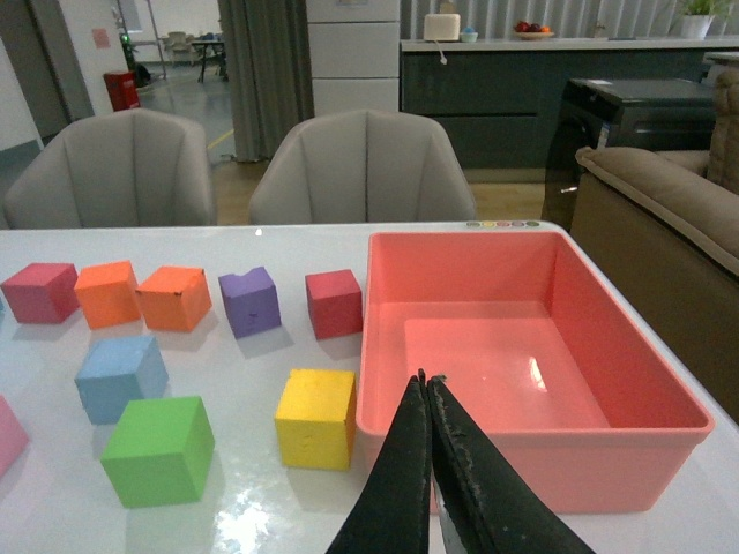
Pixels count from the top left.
Along the camera's viewing axis, the blue block near x=121, y=376 is 0.42 metres out.
Of the two, the surface at x=402, y=219 and the surface at x=320, y=498, the one nearest the camera is the surface at x=320, y=498.
In this image, the depth of the surface at x=156, y=166 is roughly 1.03 metres.
Seen from the camera, the surface at x=456, y=481 lies at a depth of 0.07 metres.
The surface at x=159, y=307 lies at roughly 0.57 metres from the camera.
The surface at x=216, y=488 appears at a camera distance of 0.39 metres.
The real-world distance between the surface at x=156, y=166 and the blue block near x=121, y=376 is approximately 0.74 metres.
